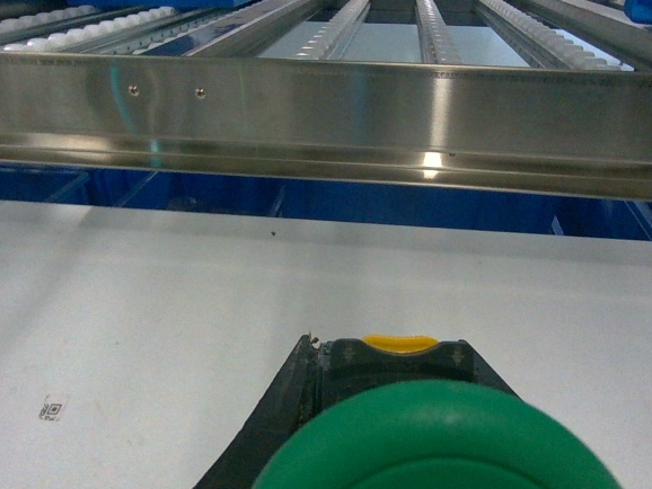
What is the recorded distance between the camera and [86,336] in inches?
14.83

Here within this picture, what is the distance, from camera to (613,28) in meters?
0.561

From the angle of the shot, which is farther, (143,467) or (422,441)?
(143,467)

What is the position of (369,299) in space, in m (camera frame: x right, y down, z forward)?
(0.039, 0.048, 0.395)

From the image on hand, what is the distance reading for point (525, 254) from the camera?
43.3 centimetres

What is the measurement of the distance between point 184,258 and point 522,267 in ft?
1.063

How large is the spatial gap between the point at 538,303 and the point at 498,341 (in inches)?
2.42

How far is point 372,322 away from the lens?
376mm

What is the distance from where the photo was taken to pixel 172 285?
1.356 ft

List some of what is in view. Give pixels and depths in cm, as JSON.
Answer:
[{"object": "green button", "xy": [441, 456], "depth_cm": 6.5}]

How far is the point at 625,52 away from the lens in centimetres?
52.1

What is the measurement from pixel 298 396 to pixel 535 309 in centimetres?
36.0

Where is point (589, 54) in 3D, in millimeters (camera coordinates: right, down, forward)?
(282, -204, 469)

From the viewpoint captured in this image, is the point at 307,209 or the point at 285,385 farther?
the point at 307,209

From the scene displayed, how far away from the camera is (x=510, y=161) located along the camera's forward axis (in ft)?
1.157

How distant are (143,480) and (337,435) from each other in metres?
0.283

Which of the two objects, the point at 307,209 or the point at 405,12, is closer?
the point at 307,209

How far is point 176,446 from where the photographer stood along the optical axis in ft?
1.001
